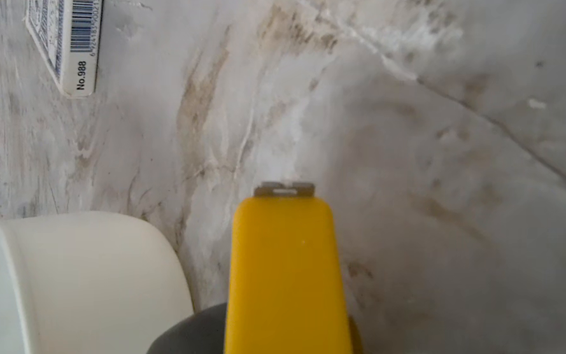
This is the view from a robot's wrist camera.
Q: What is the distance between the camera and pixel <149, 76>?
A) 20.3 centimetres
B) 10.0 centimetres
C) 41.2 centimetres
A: A
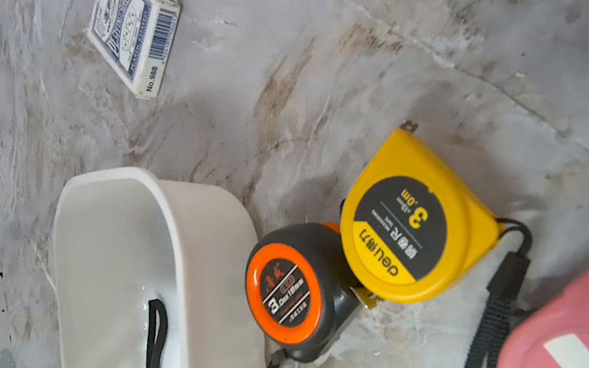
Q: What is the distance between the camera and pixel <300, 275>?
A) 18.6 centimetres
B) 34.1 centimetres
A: A
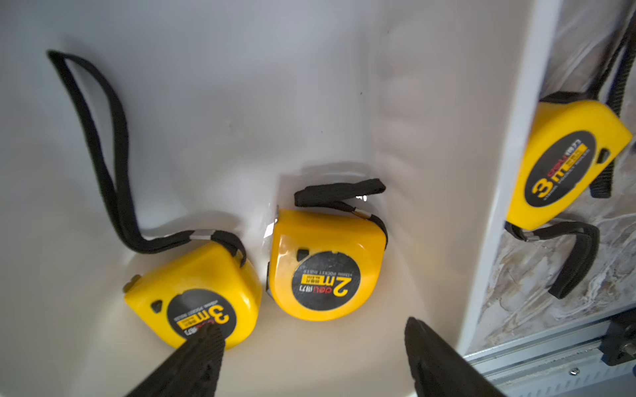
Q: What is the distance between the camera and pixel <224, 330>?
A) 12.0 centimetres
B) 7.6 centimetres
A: A
